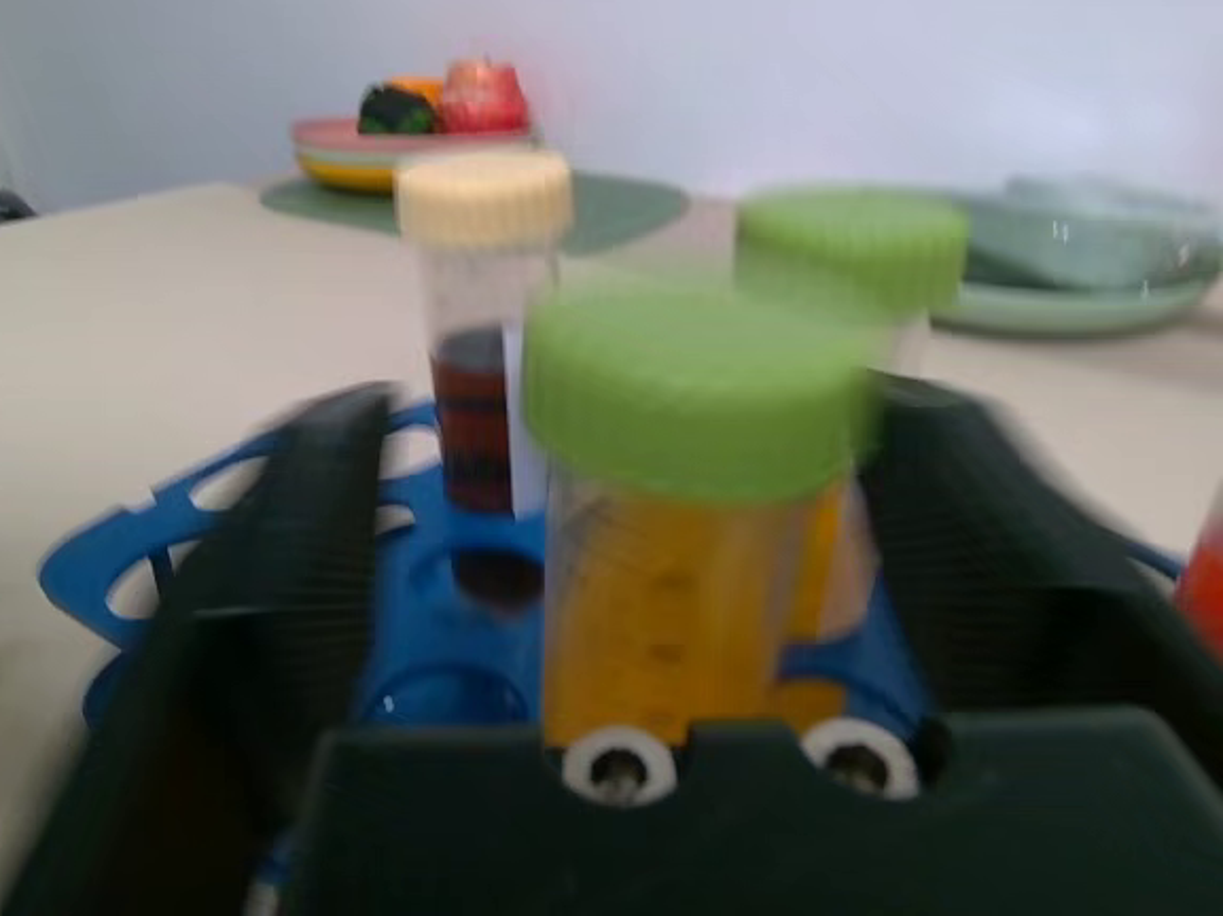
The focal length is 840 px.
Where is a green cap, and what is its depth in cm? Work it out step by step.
Pixel: (687, 395)
Edge pixels: (524, 395), (870, 395)
Apparent span = 870 - 524 = 346 px
Real span ≈ 3.5 cm
Distance = focal length × real span / apparent span = 840 × 3.5 / 346 = 8.5 cm
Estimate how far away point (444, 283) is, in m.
0.156
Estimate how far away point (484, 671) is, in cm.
15.6
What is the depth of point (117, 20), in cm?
91.0
